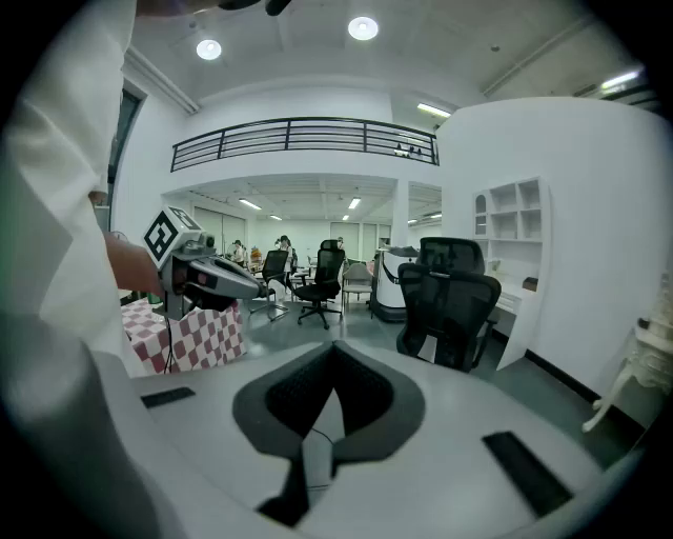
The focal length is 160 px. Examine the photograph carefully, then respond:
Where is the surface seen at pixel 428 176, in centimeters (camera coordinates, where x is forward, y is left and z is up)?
(268.1, -182.4, 173.7)

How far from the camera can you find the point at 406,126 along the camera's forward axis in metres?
2.640

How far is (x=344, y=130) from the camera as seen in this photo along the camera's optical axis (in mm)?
2642

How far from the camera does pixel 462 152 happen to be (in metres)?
1.960

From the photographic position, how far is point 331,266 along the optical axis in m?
2.321

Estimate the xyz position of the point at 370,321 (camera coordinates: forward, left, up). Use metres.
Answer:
(2.211, -0.491, -0.848)

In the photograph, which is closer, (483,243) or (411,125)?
(483,243)

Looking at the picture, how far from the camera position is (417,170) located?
2656 millimetres

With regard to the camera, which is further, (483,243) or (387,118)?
(387,118)

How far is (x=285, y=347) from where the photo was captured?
1.552 meters

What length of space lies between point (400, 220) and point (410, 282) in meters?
2.279

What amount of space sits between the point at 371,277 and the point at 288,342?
1606 millimetres

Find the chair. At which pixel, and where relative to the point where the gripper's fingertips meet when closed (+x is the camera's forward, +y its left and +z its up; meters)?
(449, 299), offset (0.559, -0.551, -0.121)

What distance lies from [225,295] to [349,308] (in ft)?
8.623

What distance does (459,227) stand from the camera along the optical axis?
7.561 ft

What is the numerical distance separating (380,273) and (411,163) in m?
2.262

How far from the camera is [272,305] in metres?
2.647
